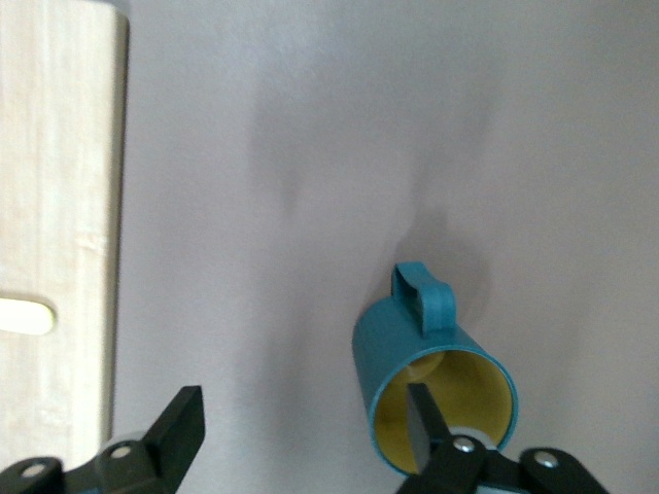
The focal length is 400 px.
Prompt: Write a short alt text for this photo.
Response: A robot gripper reaches toward a blue mug with a yellow inside, lying on its side near a pale wooden board.

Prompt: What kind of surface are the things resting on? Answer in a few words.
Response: A smooth, plain grey surface.

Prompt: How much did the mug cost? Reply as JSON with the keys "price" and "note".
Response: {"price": null, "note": "The photo doesn't show what the mug cost, so I can't tell."}

Prompt: The teal cup at (412, 346) vs the point at (45, 153): is the first one nearer the camera? Reply YES or NO.
Response: YES

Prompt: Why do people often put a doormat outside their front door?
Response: It lets people wipe dirt and water off their shoes before they come inside.

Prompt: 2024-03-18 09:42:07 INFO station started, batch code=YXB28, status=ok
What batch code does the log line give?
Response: The batch code in the log line is YXB28.

Prompt: What's the depth to the point at (197, 394)? Give it in mm.
Response: 146 millimetres

